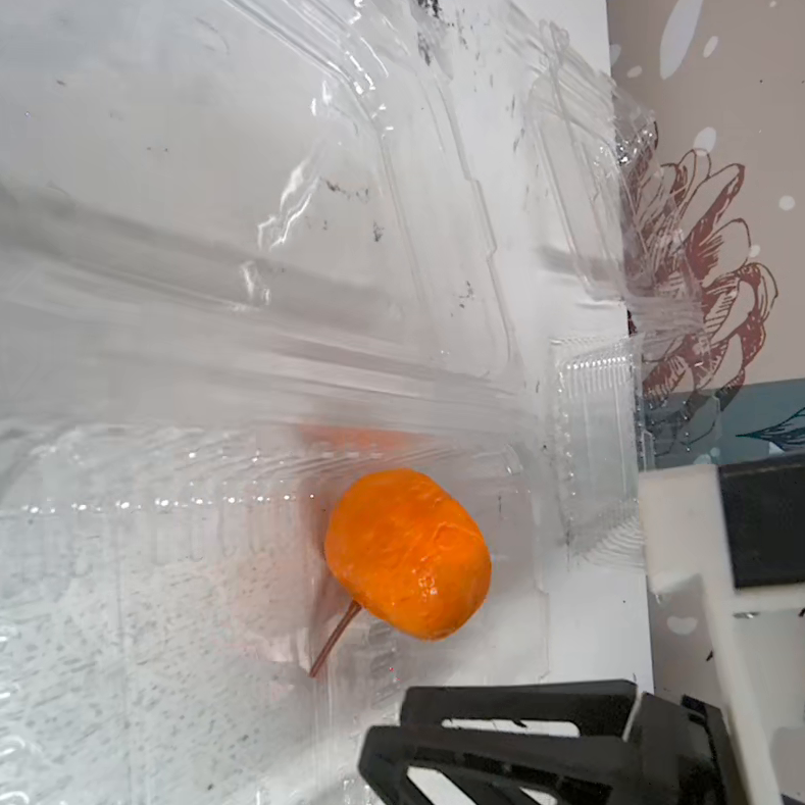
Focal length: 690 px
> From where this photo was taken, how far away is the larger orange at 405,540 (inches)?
8.6in
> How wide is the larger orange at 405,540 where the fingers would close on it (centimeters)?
5.6cm
